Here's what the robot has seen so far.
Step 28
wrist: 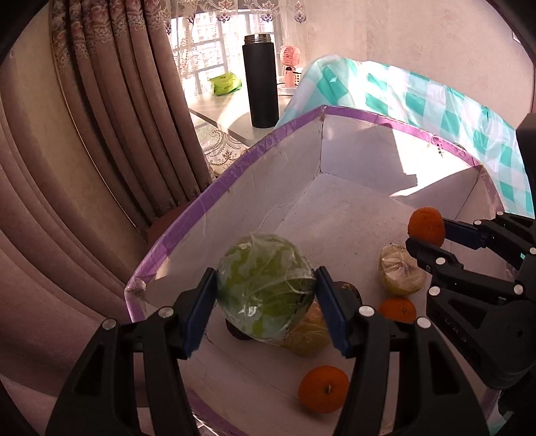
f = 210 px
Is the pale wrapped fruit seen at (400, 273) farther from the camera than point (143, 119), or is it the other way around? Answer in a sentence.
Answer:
Point (143, 119) sits farther back.
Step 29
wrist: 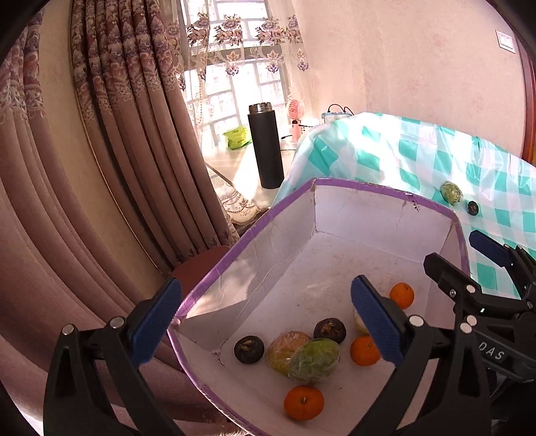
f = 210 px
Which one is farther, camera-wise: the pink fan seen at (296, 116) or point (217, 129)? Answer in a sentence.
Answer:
My answer is point (217, 129).
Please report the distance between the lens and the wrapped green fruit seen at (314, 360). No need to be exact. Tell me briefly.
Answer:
17 cm or so.
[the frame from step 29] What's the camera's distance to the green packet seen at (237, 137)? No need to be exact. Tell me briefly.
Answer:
Approximately 90 cm.
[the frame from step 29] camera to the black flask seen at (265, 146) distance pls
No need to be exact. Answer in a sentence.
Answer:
I'd estimate 47 cm.
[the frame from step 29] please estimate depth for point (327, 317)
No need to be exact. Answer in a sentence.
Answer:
That's 26 cm.
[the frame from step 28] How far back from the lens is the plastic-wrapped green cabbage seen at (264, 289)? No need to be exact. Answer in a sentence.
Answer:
It's roughly 9 cm from the lens.
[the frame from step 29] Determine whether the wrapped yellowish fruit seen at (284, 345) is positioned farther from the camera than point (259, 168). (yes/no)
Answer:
no
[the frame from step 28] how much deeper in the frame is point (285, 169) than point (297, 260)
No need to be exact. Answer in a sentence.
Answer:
Point (285, 169) sits 13 cm further back.
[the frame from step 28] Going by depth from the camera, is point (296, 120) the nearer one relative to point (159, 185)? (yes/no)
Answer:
yes
